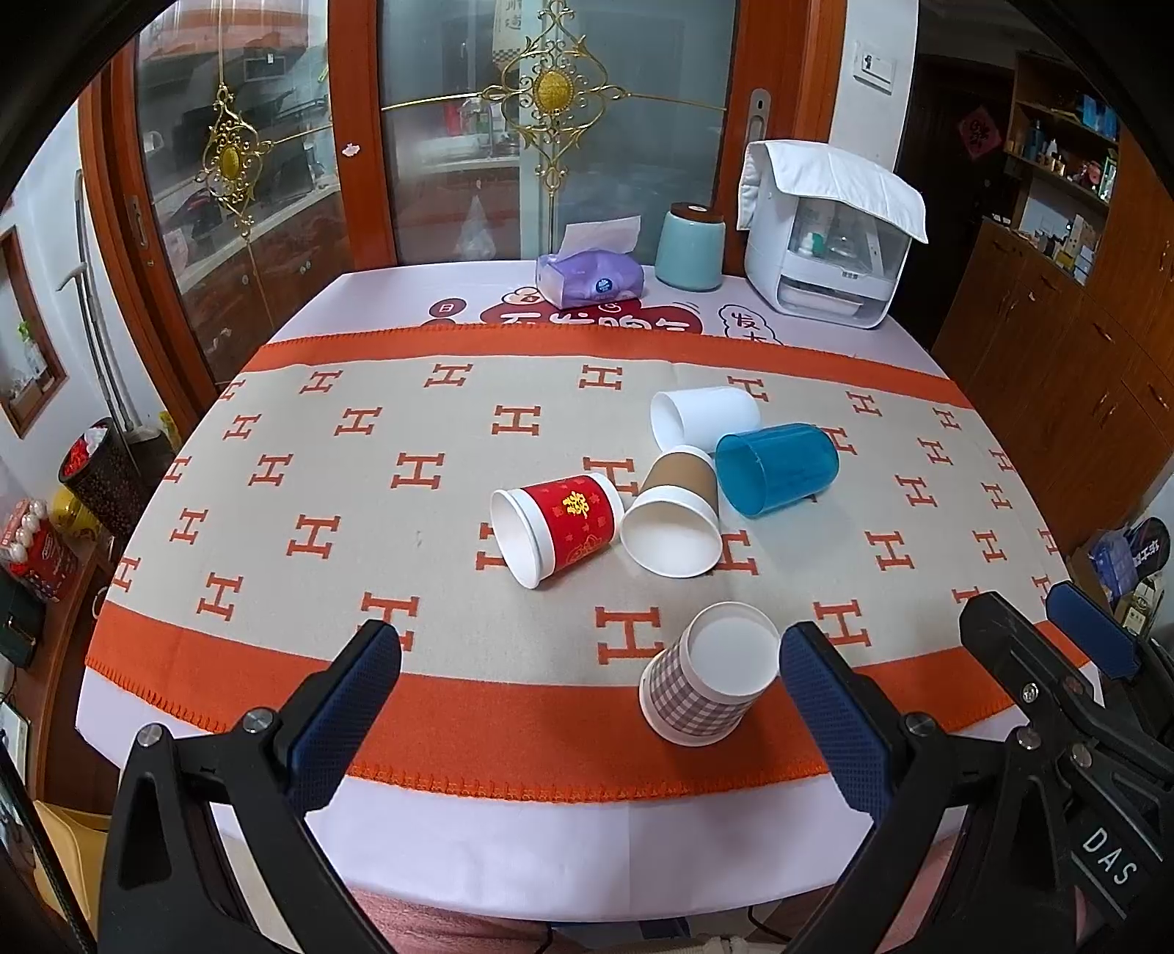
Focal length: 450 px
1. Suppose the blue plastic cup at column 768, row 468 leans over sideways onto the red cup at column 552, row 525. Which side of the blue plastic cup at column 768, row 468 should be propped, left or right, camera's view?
left
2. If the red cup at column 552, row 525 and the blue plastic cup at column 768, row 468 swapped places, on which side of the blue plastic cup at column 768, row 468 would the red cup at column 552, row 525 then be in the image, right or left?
right
